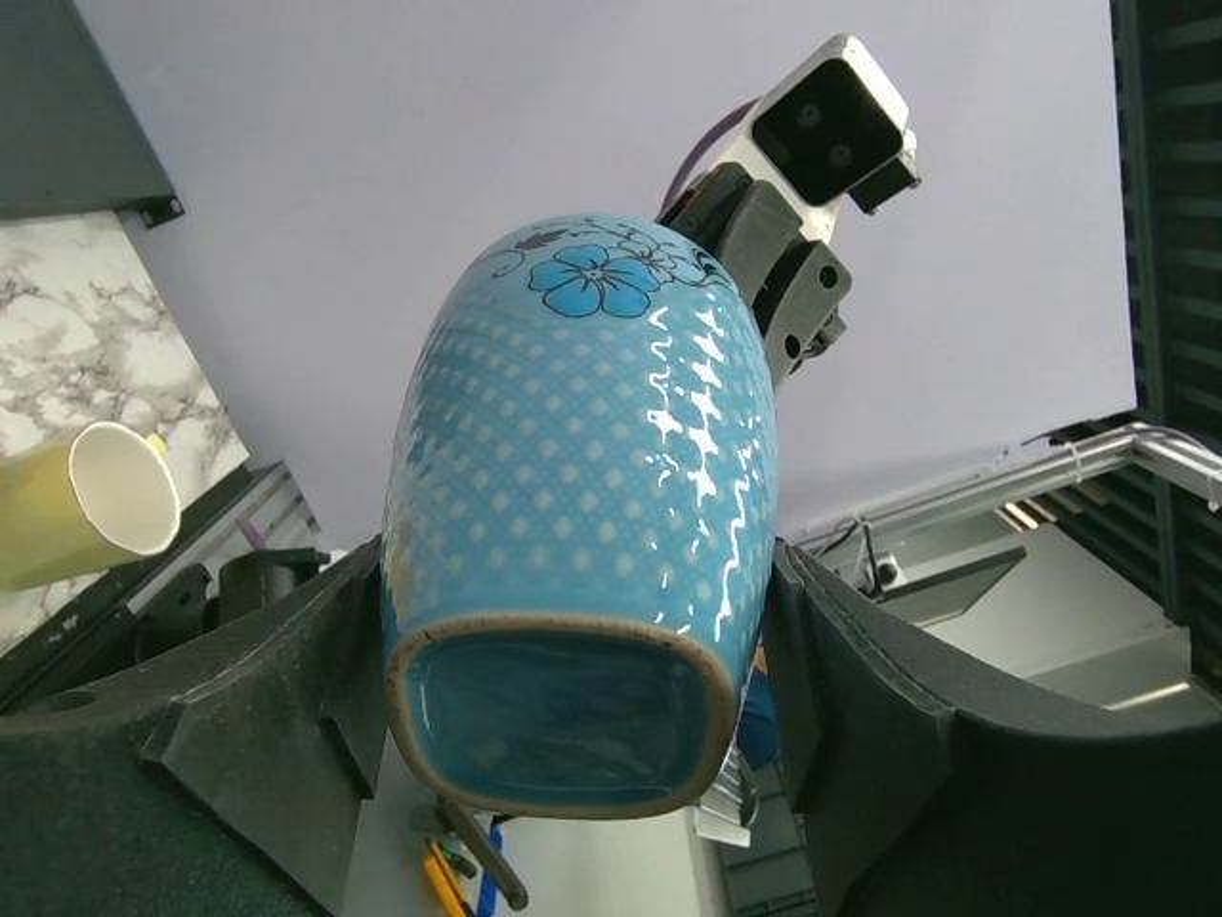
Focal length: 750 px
Q1. To reach the blue mug at (579, 530), which way would the yellow-green mug at (90, 505) need to slide across the image, right or left?
A1. Right

Q2. Would the blue mug at (579, 530) turn out narrow enough for fingers spreading to 140 millimeters? (yes/no)
A2. Yes

Q3. Which way, closer to the camera or farther from it, must the blue mug at (579, 530) be carried to arrive at the yellow-green mug at (90, 505)?
A3. Farther

